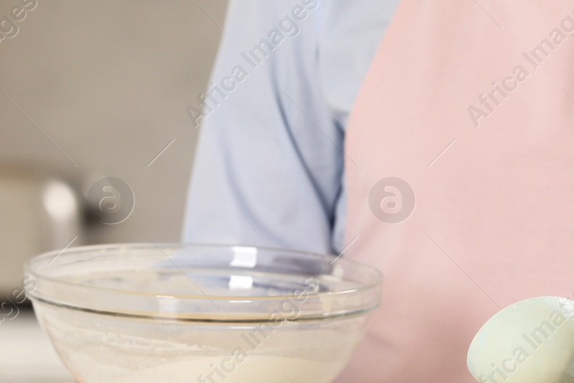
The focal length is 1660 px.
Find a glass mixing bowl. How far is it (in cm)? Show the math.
Position in the image: (201, 324)
Opposite edges: (39, 317), (364, 328)
Size in the image = sqrt((364 - 39)^2 + (328 - 317)^2) = 325 px
True size ≈ 24.5 cm
Distance from the camera = focal length * true size / size in the image = 1660 * 24.5 / 325 = 125.1 cm
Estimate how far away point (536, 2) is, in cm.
140.7
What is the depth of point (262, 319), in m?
1.24
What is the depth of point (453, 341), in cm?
142.7
